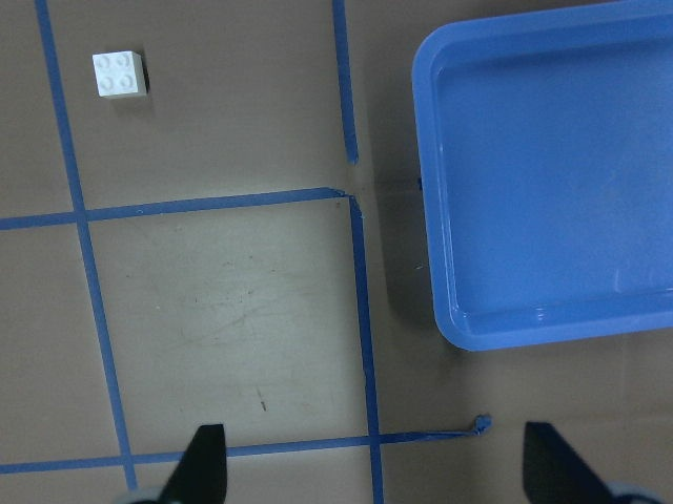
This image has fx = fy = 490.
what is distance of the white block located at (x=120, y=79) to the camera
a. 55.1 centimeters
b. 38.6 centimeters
b. 38.6 centimeters
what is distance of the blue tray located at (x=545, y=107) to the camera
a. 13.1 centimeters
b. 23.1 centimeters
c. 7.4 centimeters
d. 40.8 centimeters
d. 40.8 centimeters
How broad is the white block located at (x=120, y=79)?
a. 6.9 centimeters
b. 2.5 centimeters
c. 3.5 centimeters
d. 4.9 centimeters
c. 3.5 centimeters
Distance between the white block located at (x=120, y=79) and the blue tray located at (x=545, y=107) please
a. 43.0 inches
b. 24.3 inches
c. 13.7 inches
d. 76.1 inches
c. 13.7 inches
